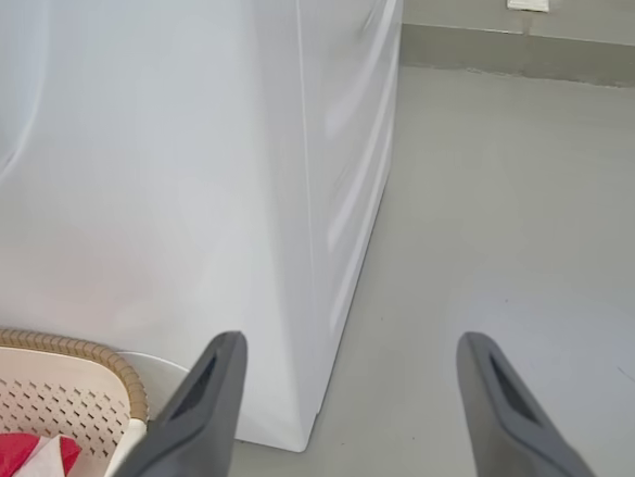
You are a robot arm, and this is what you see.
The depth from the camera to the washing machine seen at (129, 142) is 10 inches.
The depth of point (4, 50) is 10 inches.
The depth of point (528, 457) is 3 inches.
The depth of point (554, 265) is 25 inches.
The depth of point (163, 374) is 15 inches.
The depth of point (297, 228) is 12 inches.
